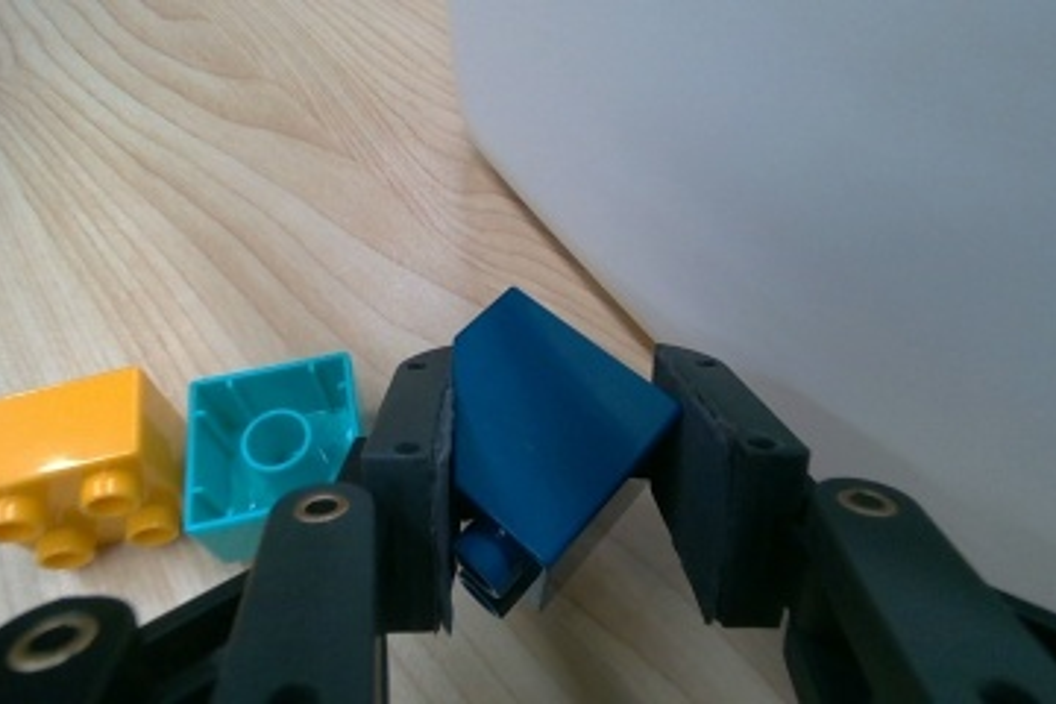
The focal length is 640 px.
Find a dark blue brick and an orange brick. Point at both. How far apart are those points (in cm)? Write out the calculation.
Dark blue brick: at (550, 420), depth ≈ 8.9 cm
Orange brick: at (51, 456), depth ≈ 10.8 cm
Offset across the image ≈ 8.4 cm
Depth offset = 10.8 − 8.9 = 1.9 cm
Straight-line distance = √(offset across the image² + depth offset²) = √(8.4² + 1.9²) = 8.6 cm
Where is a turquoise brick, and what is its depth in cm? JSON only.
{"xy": [268, 447], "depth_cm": 12.1}
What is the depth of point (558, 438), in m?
0.087
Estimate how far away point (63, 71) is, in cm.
22.6
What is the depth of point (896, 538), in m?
0.062
